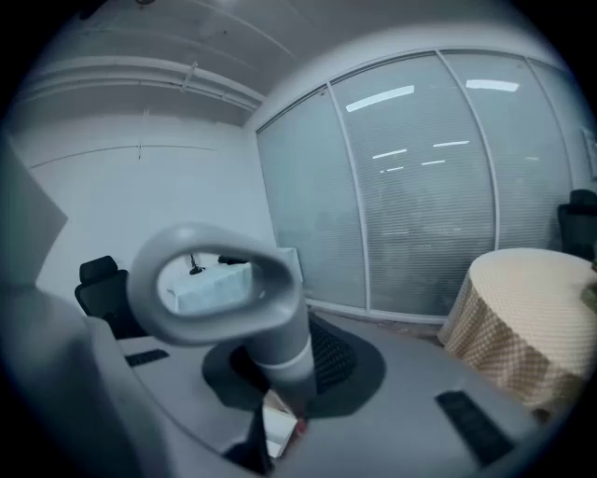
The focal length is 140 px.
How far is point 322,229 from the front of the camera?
1398mm

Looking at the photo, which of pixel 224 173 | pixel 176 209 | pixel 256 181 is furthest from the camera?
pixel 256 181

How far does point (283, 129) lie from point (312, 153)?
548 mm

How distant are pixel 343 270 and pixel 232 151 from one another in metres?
2.032

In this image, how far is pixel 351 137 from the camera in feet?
3.341

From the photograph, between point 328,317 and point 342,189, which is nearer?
point 342,189

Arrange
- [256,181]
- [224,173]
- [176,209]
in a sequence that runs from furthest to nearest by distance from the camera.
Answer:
[256,181] > [224,173] > [176,209]

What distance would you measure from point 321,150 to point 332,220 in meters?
0.687

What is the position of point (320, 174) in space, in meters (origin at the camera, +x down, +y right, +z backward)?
(-0.632, 0.201, -1.271)

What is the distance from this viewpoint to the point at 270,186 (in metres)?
1.672

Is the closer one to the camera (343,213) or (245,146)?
(343,213)

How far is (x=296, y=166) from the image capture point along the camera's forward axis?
1.404 metres

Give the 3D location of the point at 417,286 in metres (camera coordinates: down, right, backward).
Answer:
(0.389, 0.991, -0.948)

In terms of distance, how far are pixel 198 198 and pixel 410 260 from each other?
211.1 cm

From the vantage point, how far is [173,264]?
109.3 centimetres

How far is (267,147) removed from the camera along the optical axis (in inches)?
62.09

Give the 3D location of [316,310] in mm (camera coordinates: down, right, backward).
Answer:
(845, 206, -1576)

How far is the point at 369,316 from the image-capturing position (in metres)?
1.235

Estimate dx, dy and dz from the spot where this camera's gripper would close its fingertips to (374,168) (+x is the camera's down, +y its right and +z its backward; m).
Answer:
(-0.627, 0.610, -0.877)

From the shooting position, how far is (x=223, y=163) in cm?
152.4

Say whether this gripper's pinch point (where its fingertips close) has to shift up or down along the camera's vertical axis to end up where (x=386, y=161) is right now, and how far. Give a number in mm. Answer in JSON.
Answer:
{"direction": "up", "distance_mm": 661}

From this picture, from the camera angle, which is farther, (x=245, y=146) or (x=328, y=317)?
(x=245, y=146)

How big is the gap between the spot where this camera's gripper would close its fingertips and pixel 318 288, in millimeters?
1593

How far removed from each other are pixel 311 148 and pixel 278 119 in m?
0.670

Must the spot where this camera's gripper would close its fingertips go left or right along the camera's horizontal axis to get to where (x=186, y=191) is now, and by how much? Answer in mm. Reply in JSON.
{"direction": "left", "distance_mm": 1176}

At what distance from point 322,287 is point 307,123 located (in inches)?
70.28

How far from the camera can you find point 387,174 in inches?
36.86
